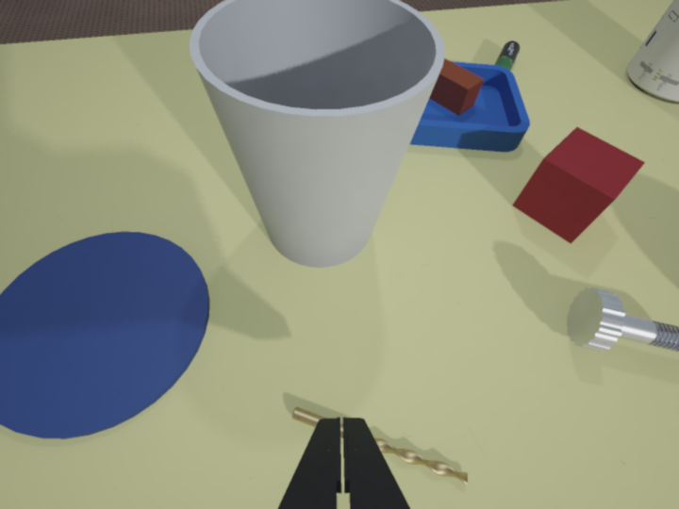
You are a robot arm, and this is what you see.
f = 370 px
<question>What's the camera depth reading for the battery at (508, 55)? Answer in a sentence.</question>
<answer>Measured from the camera, the battery at (508, 55) is 30.3 cm away.</answer>
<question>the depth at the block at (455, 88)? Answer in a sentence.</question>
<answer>Seen from the camera, the block at (455, 88) lies at a depth of 26.2 cm.</answer>
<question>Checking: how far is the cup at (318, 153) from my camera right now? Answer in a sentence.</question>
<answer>Measured from the camera, the cup at (318, 153) is 11.8 cm away.</answer>
